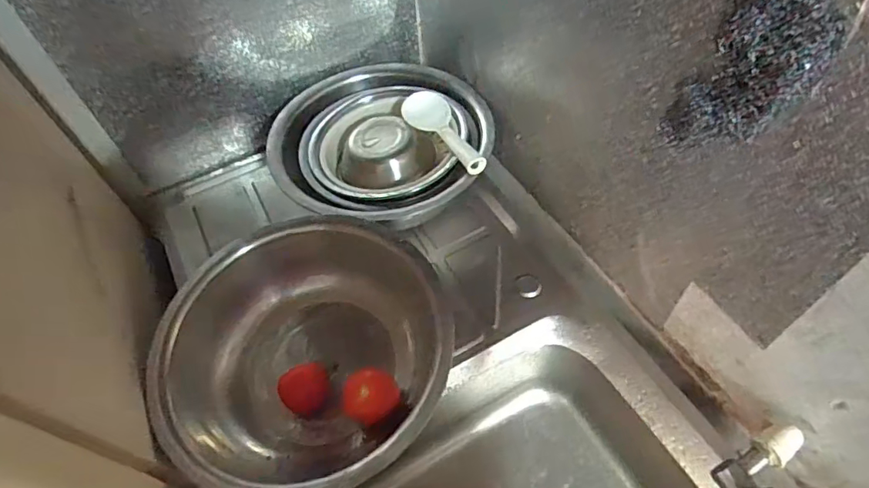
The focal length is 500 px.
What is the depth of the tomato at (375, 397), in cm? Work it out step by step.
Endpoints: (341, 398), (401, 398)
Real size ≈ 7.0 cm
Size in pixels = 401 − 341 = 60 px
Depth = focal length × real size / size in pixels = 500 × 7.0 / 60 = 58.3 cm
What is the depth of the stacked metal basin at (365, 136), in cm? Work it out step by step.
Endpoints: (266, 142), (495, 142)
Real size ≈ 36.0 cm
Size in pixels = 495 − 266 = 229 px
Depth = focal length × real size / size in pixels = 500 × 36.0 / 229 = 78.6 cm
